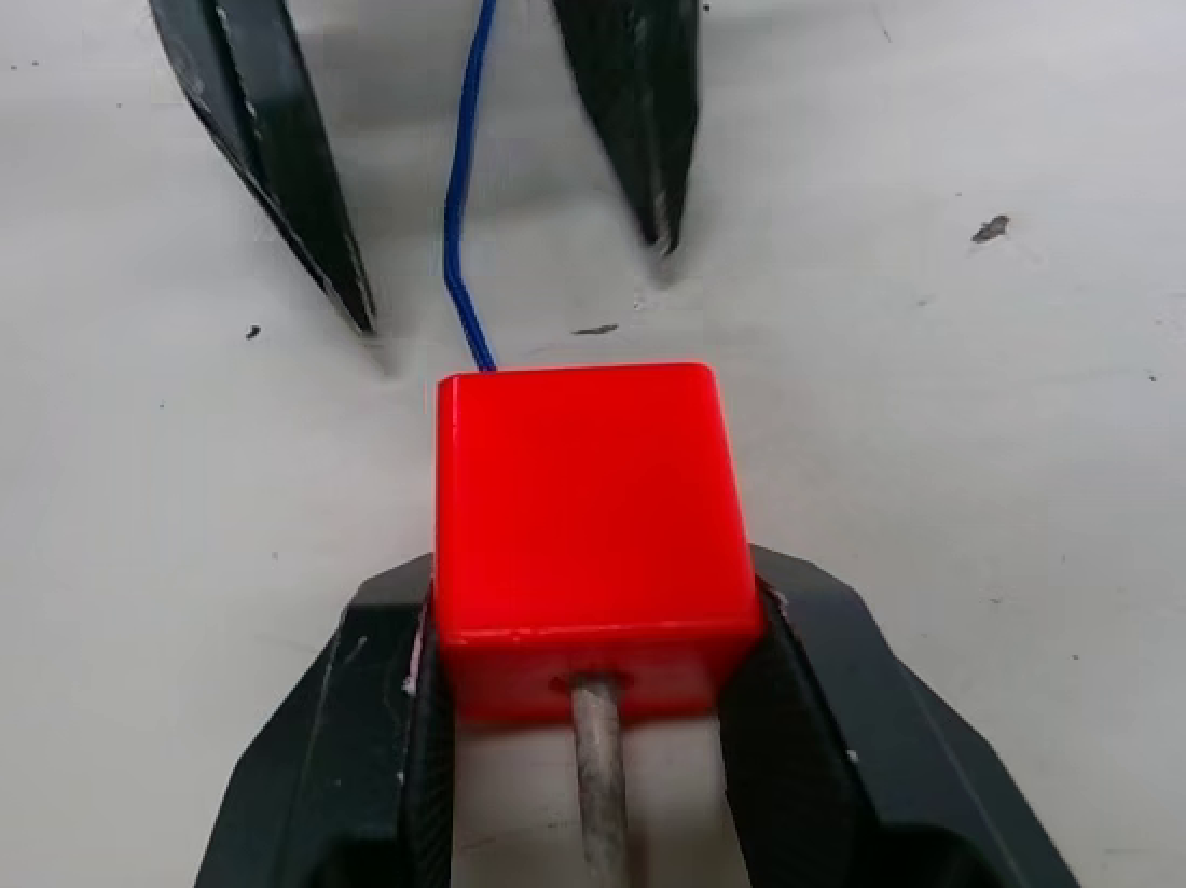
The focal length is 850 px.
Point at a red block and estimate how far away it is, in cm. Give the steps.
Pixel: (587, 529)
Endpoints: (436, 552), (744, 537)
Apparent size = sqrt((744 - 436)**2 + (552 - 537)**2) = 308 px
Physical size ~ 2.8 cm
Distance from the camera = focal length * physical size / apparent size = 850 * 2.8 / 308 = 7.7 cm
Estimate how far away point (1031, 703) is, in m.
0.091
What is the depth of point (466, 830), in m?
0.089
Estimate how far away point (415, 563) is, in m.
0.090
